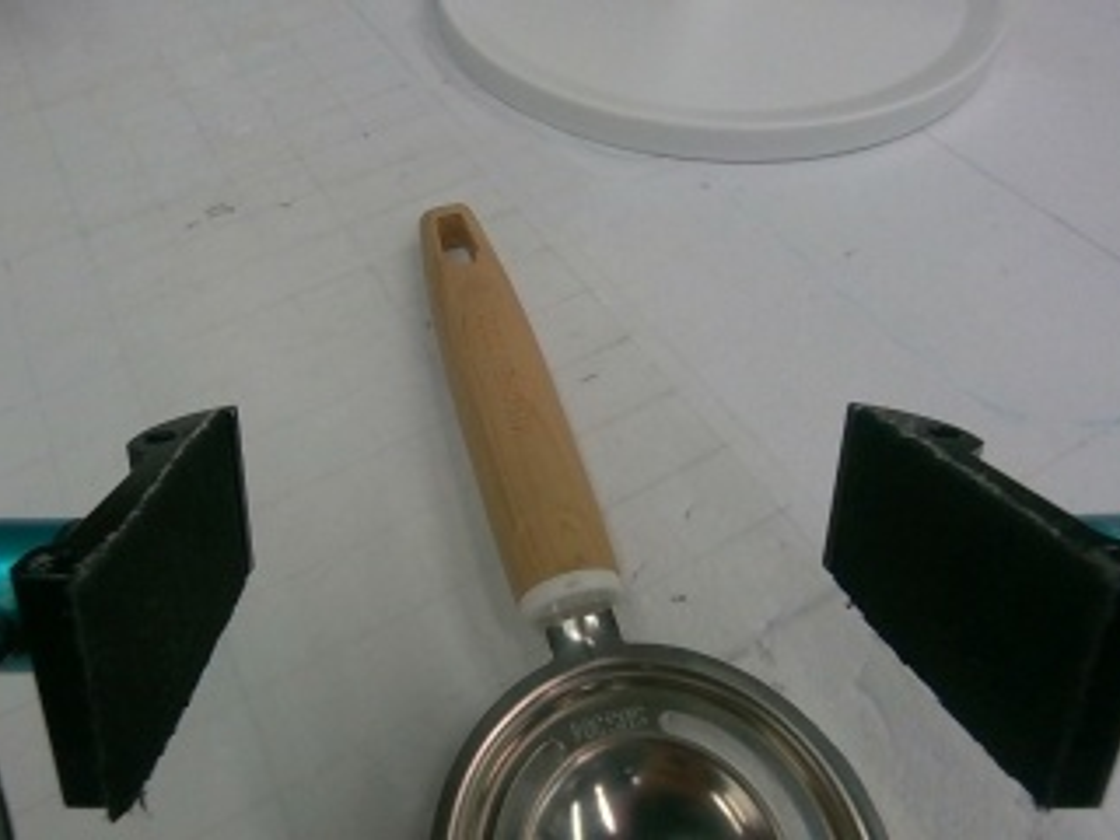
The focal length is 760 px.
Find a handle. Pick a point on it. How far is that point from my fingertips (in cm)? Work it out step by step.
Where the fingertips would meet: at (517, 463), depth: about 11.2 cm
Handle: at (544, 512), depth: about 15.0 cm
Forward = object depth - fingertip depth = 15.0 - 11.2 = 3.8 cm
Right of the fingertips: about 0.8 cm
Down from the fingertips: about 1.2 cm
Distance = sqrt(forward^2 + right^2 + down^2) = sqrt(3.8^2 + 0.8^2 + 1.2^2) = 4.1 cm
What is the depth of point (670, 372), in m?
0.189
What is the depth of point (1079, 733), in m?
0.062
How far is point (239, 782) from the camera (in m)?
0.139
